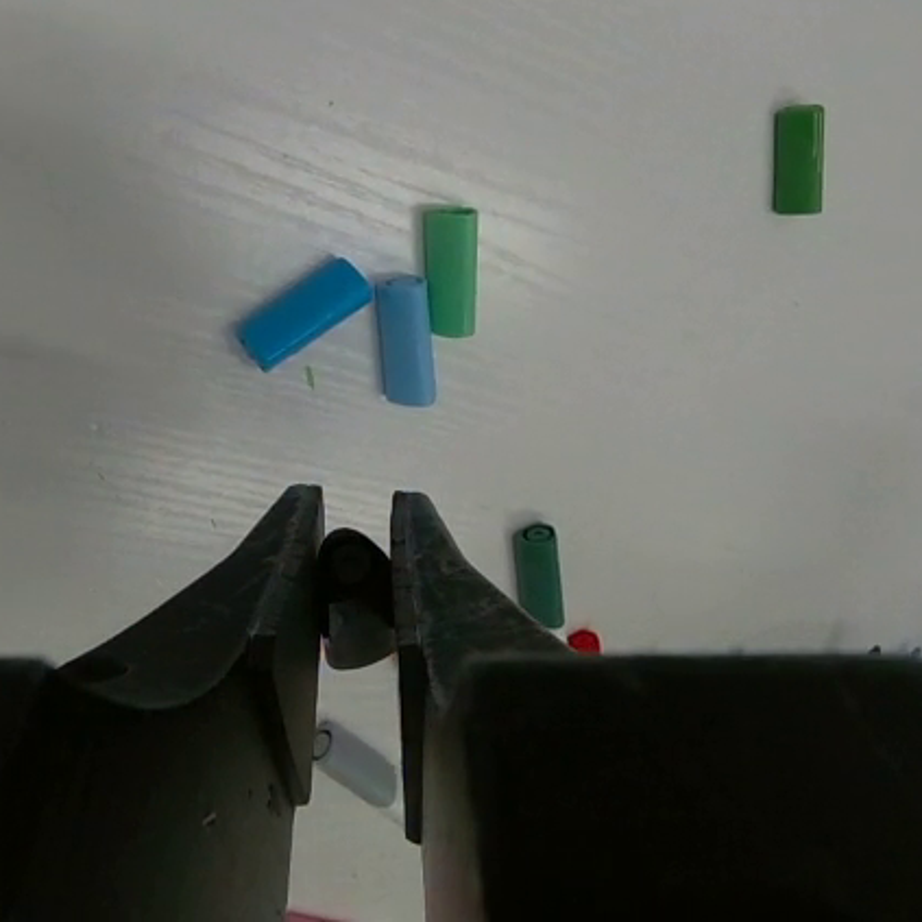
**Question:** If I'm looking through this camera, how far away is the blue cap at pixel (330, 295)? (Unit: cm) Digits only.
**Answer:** 19.2

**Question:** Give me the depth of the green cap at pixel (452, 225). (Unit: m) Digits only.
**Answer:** 0.200

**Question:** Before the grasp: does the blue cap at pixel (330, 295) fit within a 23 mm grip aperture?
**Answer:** yep

